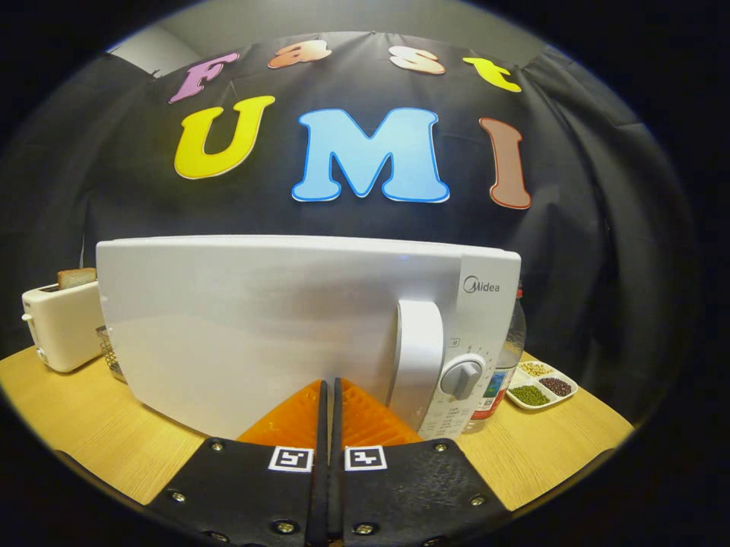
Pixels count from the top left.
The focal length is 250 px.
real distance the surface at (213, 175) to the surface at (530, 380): 33.1 inches
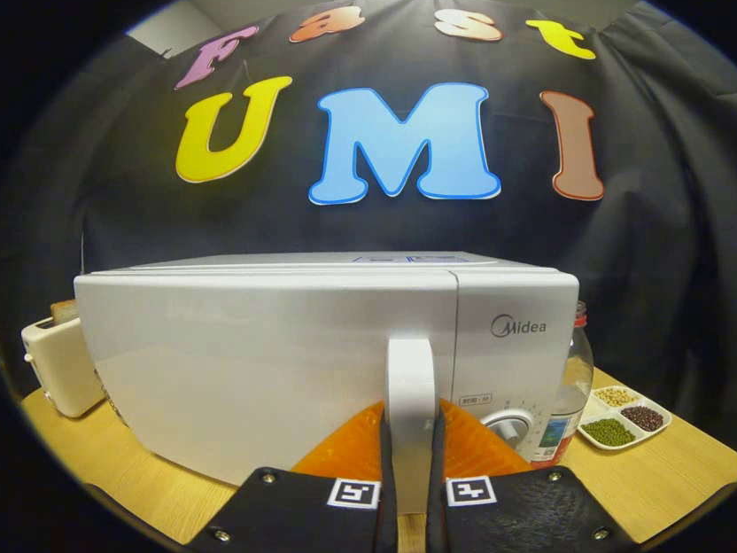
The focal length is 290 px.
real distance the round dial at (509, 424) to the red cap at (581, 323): 4.0 inches
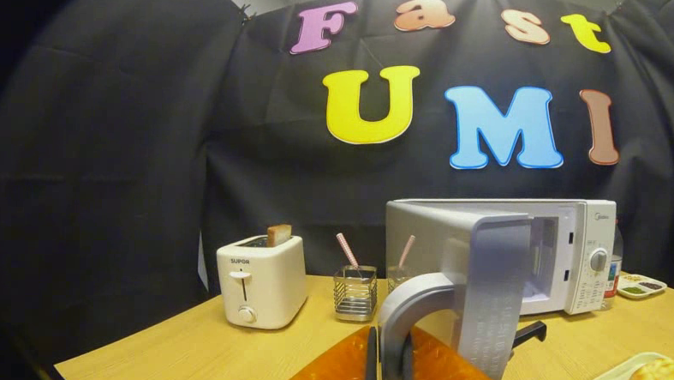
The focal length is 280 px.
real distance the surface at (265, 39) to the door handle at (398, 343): 50.6 inches
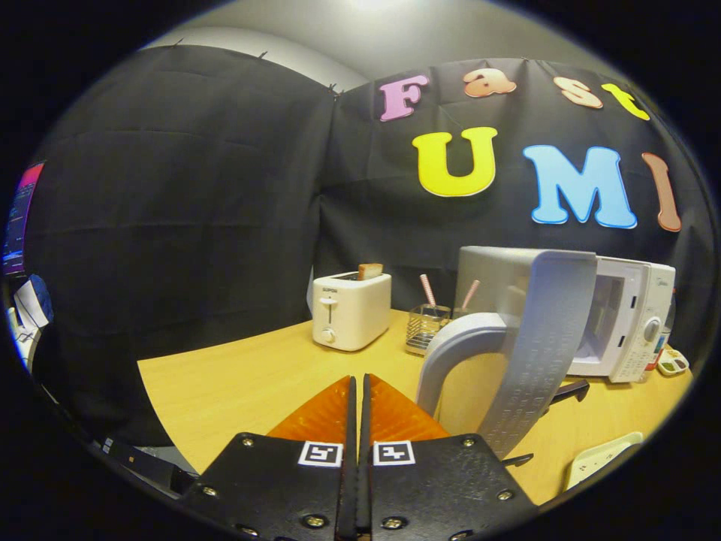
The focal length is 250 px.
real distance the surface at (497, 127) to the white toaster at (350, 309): 32.1 inches
